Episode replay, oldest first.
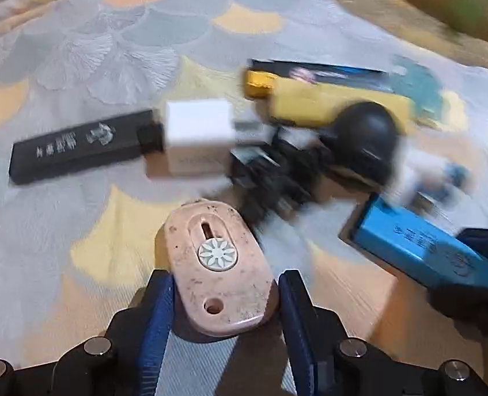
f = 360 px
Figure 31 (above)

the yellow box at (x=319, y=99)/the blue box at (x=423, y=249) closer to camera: blue box
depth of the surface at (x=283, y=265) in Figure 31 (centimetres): 13.5
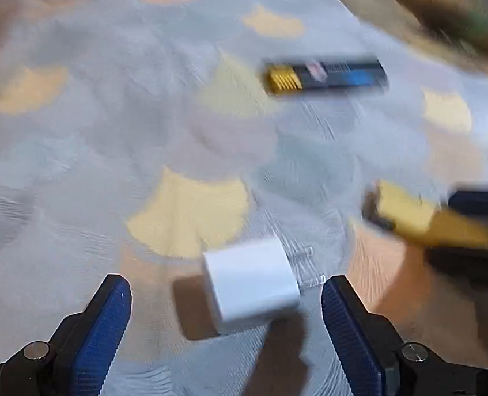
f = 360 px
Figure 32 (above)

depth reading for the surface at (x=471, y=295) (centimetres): 14.0
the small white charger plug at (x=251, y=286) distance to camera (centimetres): 11.3
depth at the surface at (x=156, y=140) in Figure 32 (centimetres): 17.6
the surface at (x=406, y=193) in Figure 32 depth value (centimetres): 16.0
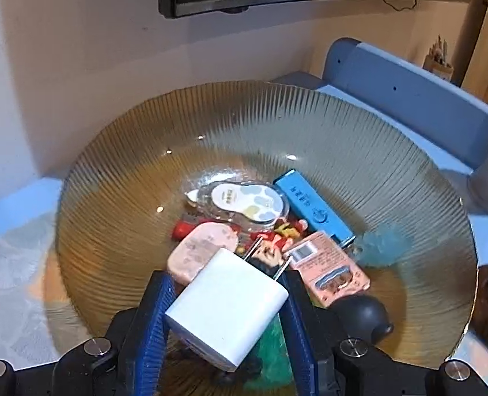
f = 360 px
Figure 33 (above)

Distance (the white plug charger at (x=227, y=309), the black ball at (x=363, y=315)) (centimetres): 12.2
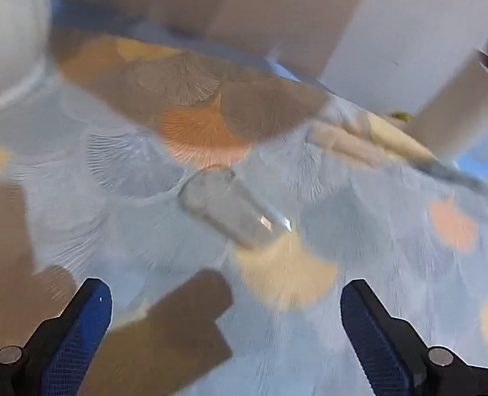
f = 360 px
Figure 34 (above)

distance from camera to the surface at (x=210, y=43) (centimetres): 27.9
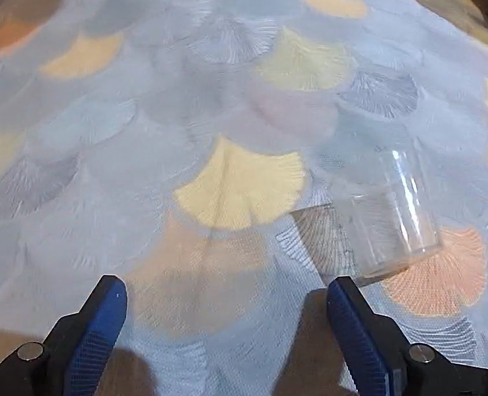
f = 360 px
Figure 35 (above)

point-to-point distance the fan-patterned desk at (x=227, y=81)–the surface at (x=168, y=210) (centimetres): 8.2
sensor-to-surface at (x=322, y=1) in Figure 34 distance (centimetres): 23.8
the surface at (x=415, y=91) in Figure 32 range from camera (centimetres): 22.6
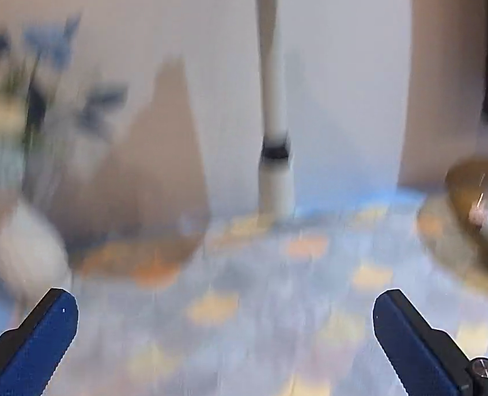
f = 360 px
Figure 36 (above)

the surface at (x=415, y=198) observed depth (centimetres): 55.0
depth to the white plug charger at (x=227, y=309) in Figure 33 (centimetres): 9.3
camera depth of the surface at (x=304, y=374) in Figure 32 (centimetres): 11.9
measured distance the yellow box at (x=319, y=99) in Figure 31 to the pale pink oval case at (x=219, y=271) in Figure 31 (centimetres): 10.4
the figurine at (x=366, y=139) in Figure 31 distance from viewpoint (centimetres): 13.5
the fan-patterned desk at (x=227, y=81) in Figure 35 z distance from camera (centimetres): 18.1
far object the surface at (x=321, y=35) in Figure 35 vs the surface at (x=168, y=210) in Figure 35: surface at (x=321, y=35) in Figure 35
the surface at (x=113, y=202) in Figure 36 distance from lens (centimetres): 49.6
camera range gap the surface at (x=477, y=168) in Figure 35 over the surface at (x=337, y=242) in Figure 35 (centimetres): 2.1
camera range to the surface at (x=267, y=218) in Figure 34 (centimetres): 19.3
